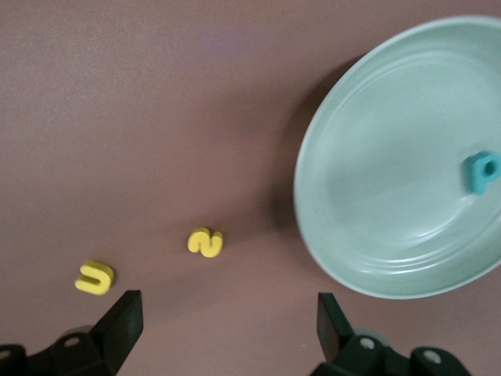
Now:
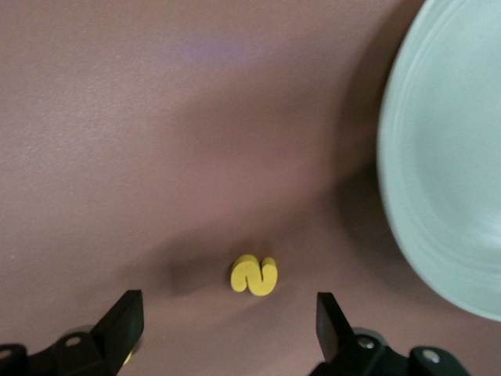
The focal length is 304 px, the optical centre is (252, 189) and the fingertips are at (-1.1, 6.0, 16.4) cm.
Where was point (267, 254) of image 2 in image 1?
[217, 228]
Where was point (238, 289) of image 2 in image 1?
[192, 250]
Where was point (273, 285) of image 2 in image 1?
[218, 250]
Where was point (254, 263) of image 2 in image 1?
[207, 234]
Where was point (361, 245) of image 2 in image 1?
[282, 232]
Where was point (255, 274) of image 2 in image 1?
[206, 242]
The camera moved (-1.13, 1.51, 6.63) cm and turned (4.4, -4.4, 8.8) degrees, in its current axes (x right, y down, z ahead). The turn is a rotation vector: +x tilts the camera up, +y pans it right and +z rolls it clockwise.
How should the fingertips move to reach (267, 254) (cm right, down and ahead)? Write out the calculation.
Same point in image 1: (217, 228)
Lens distortion: small
Without the rotation = (217, 228) rotated by (-4.4, 4.4, -8.8) degrees = (248, 255)
Disparity in x = 248 - 267 = -19 px
Pixels from centre = 248 - 252 = -4 px
Depth = (focal length * move right - pixels from centre * move ahead) / disparity = (304 * (-1.13) - (-4) * 6.63) / (-19) = (-343.52 - (-26.52)) / (-19) = -317 / (-19) = 16.7 cm
Right of the camera = (x - centre x) * depth / focal length = (267 - 252) * 16.7 / 304 = 0.8 cm
Down from the camera = (y - centre y) * depth / focal length = (254 - 189) * 16.7 / 304 = 3.6 cm
Offset = (right, down, depth) - fingertips = (0.8, 3.6, 16.7) - (-1.1, 6.0, 16.4) = (1.9, -2.4, 0.3) cm
Would closing now pinch that exact spot? no
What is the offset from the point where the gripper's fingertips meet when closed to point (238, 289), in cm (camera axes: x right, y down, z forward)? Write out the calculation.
Same point in image 1: (192, 250)
Lens distortion: small
Without the rotation = (192, 250) rotated by (-4.4, 4.4, -8.8) degrees = (227, 281)
Disparity in x = 227 - 238 = -11 px
Pixels from centre = 227 - 252 = -25 px
Depth = (focal length * move right - pixels from centre * move ahead) / disparity = (304 * (-1.13) - (-25) * 6.63) / (-11) = (-343.52 - (-165.75)) / (-11) = -177.77 / (-11) = 16.2 cm
Right of the camera = (x - centre x) * depth / focal length = (238 - 252) * 16.2 / 304 = -0.7 cm
Down from the camera = (y - centre y) * depth / focal length = (289 - 189) * 16.2 / 304 = 5.3 cm
Offset = (right, down, depth) - fingertips = (-0.7, 5.3, 16.2) - (-1.1, 6.0, 16.4) = (0.4, -0.7, -0.2) cm
Would closing now pinch that exact spot? yes
